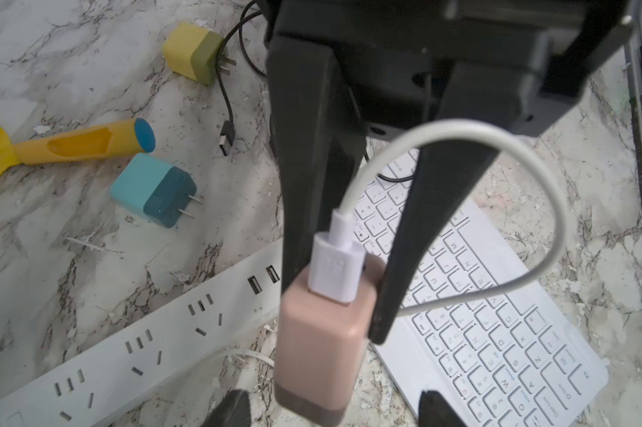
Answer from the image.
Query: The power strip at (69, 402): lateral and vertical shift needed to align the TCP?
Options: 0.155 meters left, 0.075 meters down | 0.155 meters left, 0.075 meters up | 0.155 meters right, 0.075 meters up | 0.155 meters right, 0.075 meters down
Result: 0.155 meters left, 0.075 meters down
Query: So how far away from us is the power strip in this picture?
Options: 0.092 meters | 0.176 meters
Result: 0.176 meters
